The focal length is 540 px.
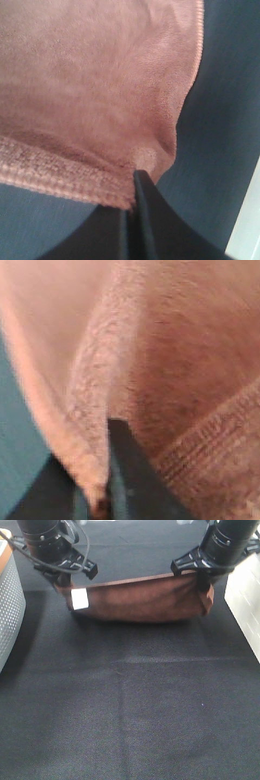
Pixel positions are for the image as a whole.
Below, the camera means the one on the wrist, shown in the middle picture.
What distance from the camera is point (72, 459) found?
0.099 m

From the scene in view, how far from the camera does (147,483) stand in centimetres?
9.2

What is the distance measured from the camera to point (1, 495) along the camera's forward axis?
296 millimetres

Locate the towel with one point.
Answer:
(202, 299)

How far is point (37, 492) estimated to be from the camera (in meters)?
0.089

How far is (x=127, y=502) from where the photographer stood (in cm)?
8.7

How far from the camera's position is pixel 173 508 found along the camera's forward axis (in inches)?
3.38
